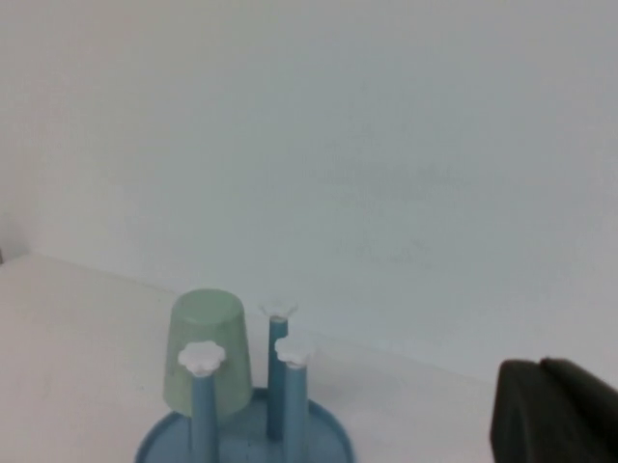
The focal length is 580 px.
The light-blue cup stand near [319, 439] is how far from the surface at [266, 19]?
a: 0.116 m
b: 0.063 m
c: 0.385 m
d: 0.211 m
Answer: c
closer one? the light-blue cup stand near [319, 439] / the surface at [424, 339]
a: the surface at [424, 339]
b: the light-blue cup stand near [319, 439]
Answer: b
Say the depth of the surface at [338, 171].
a: 1.612 m
b: 0.963 m
c: 0.575 m
Answer: c
How far back from the lens is the surface at [266, 19]?
a: 0.374 m
b: 0.553 m
Answer: b
Depth of the surface at [158, 215] from the viewer?
a: 0.236 m
b: 0.412 m
c: 0.721 m
d: 1.260 m
Answer: c
Depth-wise, the surface at [519, 218] or the surface at [200, 376]: which comes first?
a: the surface at [519, 218]
b: the surface at [200, 376]
Answer: b
